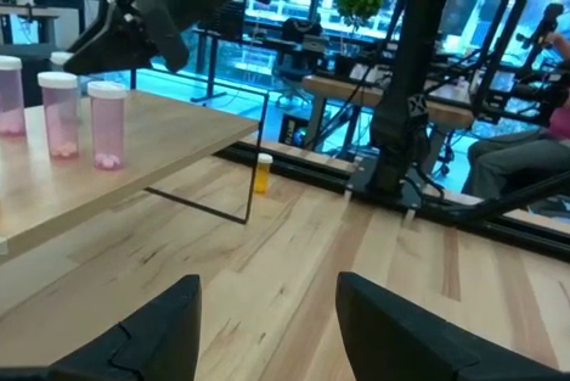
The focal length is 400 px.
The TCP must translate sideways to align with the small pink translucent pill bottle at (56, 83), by 138mm to the left.
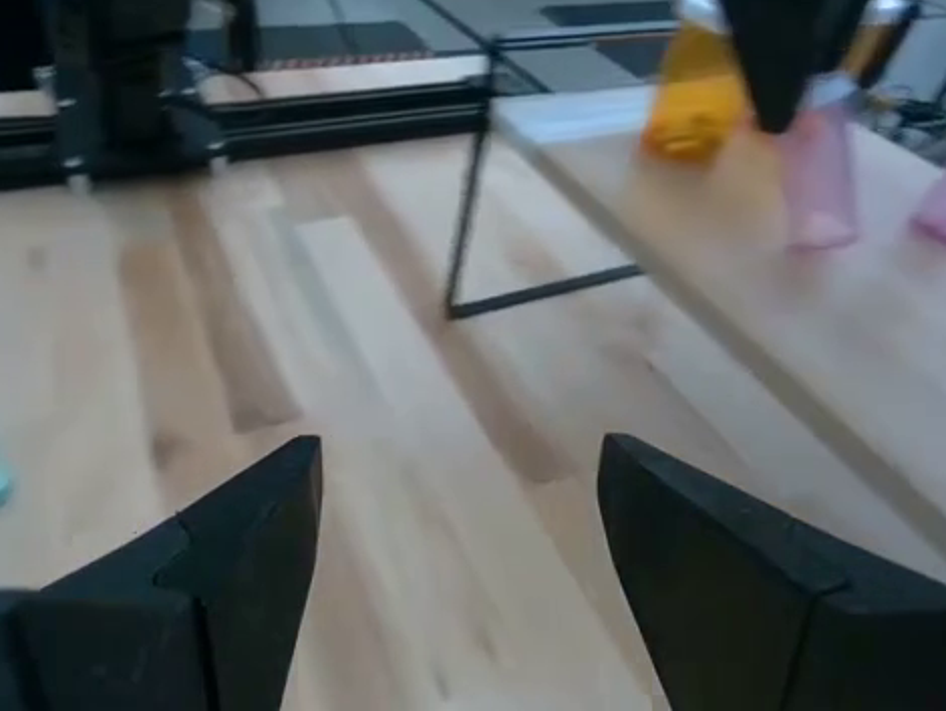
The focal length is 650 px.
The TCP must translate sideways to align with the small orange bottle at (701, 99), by 121mm to the right.
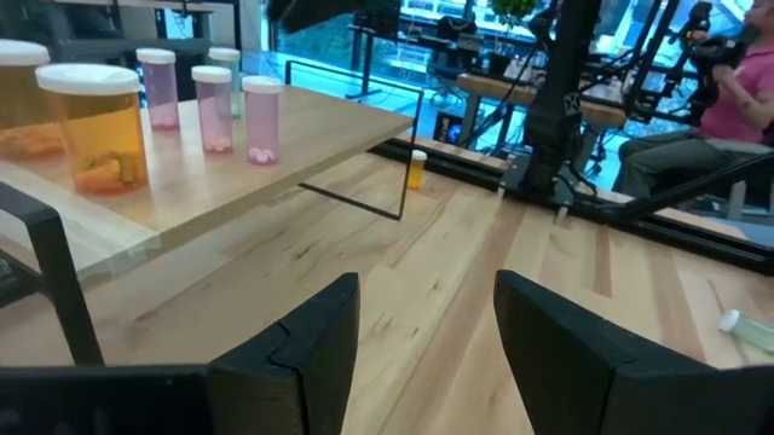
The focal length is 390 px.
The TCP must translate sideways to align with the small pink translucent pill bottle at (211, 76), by 140mm to the left.
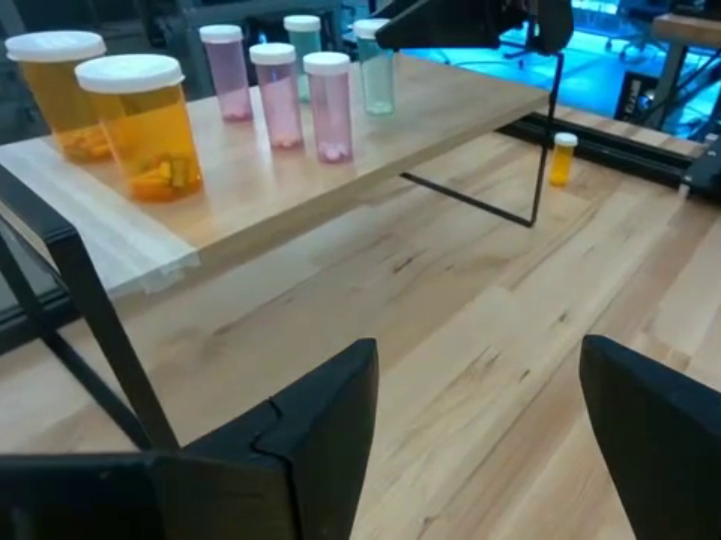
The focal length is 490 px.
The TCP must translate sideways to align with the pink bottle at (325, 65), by 73mm to the left.
